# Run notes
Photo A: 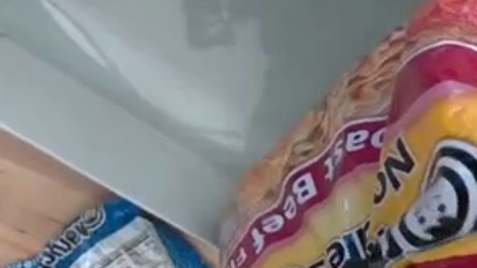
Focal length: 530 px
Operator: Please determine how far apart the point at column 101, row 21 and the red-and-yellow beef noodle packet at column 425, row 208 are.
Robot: 7.4 inches
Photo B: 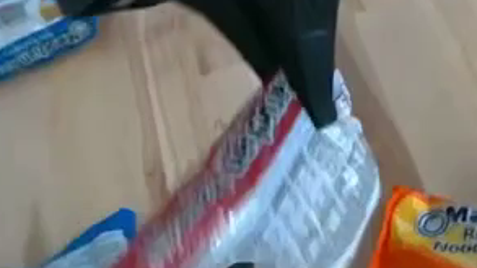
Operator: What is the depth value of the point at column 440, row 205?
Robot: 11.9 inches
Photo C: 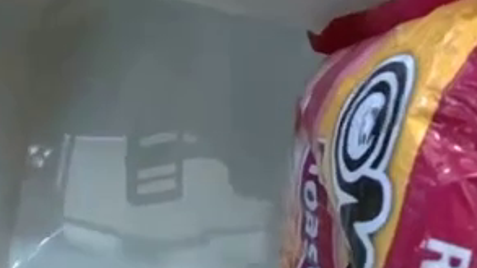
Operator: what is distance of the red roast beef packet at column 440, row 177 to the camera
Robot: 2.6 inches
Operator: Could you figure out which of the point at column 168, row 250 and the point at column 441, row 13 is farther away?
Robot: the point at column 168, row 250
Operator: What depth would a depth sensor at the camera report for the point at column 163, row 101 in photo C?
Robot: 7.9 inches
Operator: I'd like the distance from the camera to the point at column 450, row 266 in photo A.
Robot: 2.7 inches
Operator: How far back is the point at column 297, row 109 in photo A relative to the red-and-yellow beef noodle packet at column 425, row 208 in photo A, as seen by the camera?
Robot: 6.4 inches
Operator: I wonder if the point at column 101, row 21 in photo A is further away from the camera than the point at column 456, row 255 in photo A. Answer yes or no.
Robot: yes
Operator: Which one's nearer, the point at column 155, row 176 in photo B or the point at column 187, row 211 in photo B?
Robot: the point at column 187, row 211 in photo B
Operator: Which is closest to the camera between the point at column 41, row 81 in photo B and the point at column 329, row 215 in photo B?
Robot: the point at column 329, row 215 in photo B
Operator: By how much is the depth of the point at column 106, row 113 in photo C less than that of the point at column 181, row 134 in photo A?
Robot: 1.8 inches
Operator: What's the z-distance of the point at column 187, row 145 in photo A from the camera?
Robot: 9.8 inches
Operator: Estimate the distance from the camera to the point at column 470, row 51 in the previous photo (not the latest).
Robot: 14.9 inches
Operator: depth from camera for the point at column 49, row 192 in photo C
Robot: 8.1 inches
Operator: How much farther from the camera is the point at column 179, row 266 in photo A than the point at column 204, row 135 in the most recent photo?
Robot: 2.1 inches
